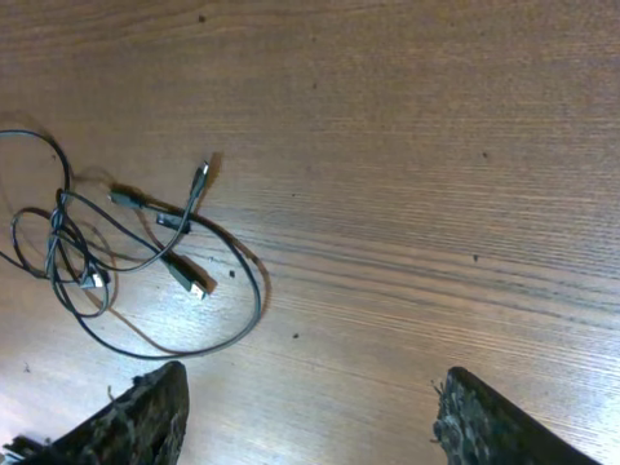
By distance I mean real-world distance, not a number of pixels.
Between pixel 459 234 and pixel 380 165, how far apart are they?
6.0 cm

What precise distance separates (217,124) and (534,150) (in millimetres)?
197

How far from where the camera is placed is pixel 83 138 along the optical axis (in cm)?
35.4

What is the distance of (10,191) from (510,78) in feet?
1.509

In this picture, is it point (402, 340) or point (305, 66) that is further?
point (402, 340)

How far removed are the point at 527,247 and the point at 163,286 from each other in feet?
0.939

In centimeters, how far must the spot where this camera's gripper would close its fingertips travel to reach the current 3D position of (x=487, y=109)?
17.7

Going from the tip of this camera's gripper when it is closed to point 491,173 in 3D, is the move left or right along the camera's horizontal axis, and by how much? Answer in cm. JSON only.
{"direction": "right", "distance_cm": 9.5}

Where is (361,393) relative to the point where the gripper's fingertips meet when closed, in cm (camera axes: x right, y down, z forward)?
(3.6, 8.3, 21.1)

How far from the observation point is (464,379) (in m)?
0.083

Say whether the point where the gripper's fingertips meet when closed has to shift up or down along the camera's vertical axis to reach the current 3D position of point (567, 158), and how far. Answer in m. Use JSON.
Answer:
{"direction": "up", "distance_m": 0.071}

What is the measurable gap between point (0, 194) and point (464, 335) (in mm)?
464

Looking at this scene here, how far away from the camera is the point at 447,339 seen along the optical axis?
10.29 inches

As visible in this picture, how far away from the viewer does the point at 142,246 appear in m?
0.362

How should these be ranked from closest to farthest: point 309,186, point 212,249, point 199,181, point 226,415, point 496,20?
point 496,20 → point 309,186 → point 199,181 → point 212,249 → point 226,415

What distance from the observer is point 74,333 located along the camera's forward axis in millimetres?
456

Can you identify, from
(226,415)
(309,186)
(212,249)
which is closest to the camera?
(309,186)

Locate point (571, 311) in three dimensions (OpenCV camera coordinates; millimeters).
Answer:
(142, 43, 224)

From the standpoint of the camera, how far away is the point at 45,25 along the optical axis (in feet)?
1.094

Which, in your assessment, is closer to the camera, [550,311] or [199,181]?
[550,311]

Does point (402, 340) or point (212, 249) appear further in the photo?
point (212, 249)

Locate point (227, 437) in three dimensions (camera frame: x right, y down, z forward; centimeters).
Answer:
(-7.7, 19.2, 39.3)

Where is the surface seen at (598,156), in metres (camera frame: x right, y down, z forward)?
(0.139, -0.036, 0.196)

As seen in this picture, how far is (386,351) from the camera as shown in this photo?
0.285 meters

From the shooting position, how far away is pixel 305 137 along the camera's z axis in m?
0.262

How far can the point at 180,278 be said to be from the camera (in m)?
0.342

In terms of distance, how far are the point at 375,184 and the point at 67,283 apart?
13.18 inches
